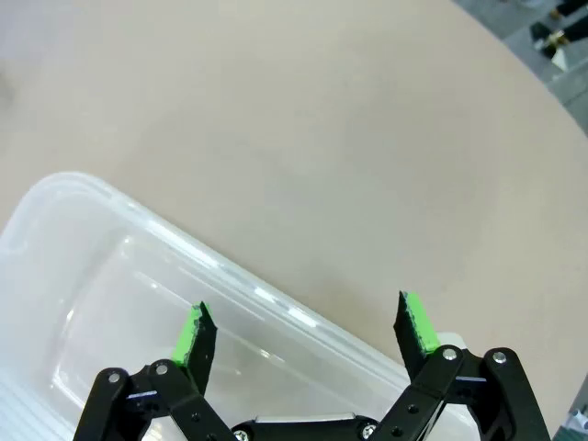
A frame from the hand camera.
How much distance separates the camera from pixel [376, 410]?
about 24.1 centimetres
If I'm looking through this camera, how far away is pixel [240, 36]?
about 25.7 centimetres
Depth to pixel [233, 242], please.
about 23.9 centimetres
Work out how far pixel [412, 63] is from the camera's viewpoint.
about 27.6 centimetres
Camera distance of pixel [383, 84]?
about 26.9 centimetres
what's the real distance pixel [72, 76] to pixel [376, 410]
about 39.5 centimetres
Compute the depth of pixel [72, 76] in camera coordinates.
about 23.4 centimetres
camera to pixel [337, 25] distance pls
about 27.0 centimetres
